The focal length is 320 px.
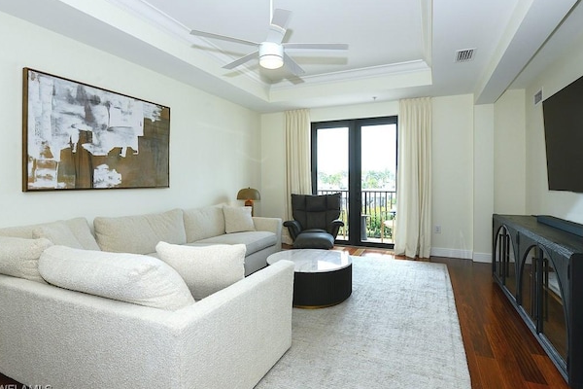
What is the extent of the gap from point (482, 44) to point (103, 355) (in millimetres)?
3948

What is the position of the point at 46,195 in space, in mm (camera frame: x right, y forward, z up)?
(-2167, 2871, -13)

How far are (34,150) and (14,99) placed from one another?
0.42 metres

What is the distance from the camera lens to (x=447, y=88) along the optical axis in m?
4.55

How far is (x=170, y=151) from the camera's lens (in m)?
4.18

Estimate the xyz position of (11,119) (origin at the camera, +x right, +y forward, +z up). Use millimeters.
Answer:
(-2250, 2611, 605)

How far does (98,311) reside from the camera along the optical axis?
1447 millimetres

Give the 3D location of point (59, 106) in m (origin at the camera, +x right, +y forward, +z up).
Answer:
(-2.08, 2.91, 0.79)

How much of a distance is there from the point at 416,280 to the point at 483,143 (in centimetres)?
238

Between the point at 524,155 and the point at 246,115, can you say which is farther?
the point at 246,115

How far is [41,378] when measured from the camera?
1712 mm

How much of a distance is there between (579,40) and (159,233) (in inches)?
177

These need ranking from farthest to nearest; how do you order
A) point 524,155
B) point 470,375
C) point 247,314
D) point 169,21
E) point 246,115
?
1. point 246,115
2. point 524,155
3. point 169,21
4. point 470,375
5. point 247,314

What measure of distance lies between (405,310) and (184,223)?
273cm

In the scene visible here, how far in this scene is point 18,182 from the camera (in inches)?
106

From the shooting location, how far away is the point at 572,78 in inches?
119

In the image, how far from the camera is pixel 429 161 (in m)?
4.98

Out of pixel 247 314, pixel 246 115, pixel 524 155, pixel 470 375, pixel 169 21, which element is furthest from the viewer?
pixel 246 115

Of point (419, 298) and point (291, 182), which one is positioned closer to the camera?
point (419, 298)

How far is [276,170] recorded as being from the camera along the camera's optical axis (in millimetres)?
6208

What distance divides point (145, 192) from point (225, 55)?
1.97m

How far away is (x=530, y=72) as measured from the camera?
12.5 feet

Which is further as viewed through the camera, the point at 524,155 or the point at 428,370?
the point at 524,155
